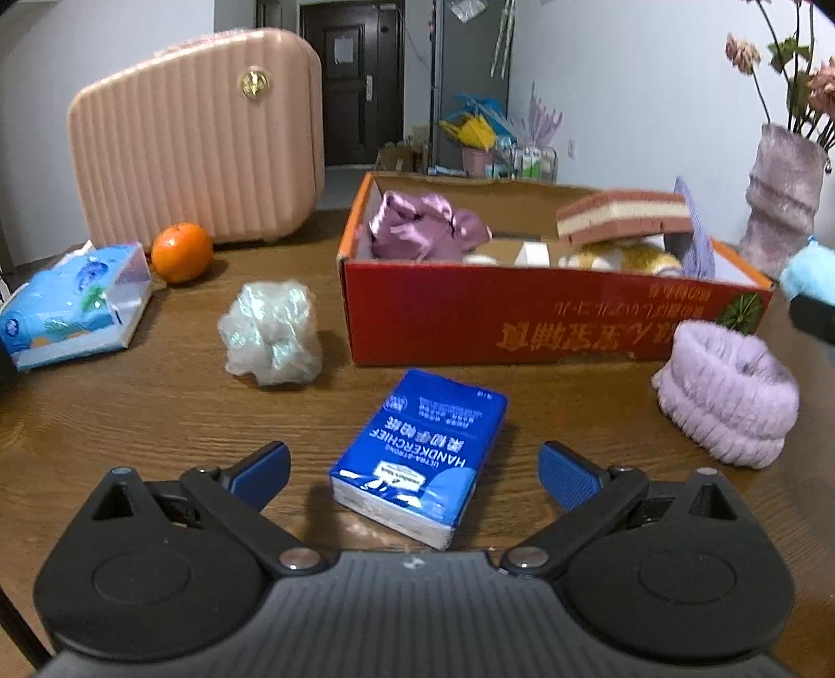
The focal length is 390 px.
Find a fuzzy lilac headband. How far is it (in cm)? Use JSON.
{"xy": [731, 402], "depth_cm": 15.5}
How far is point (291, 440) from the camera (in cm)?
18.9
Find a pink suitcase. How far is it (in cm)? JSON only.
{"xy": [199, 136], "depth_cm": 30.2}
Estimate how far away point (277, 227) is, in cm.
37.5
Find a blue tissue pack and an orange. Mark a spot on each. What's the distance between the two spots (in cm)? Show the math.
Blue tissue pack: at (423, 454), depth: about 15.3 cm
Orange: at (181, 252), depth: about 30.5 cm
Offset in the image plane: about 25.4 cm
Depth offset = 30.5 - 15.3 = 15.2 cm
Straight-line distance = sqrt(offset in the image plane^2 + depth offset^2) = sqrt(25.4^2 + 15.2^2) = 29.6 cm
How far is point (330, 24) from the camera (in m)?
3.149
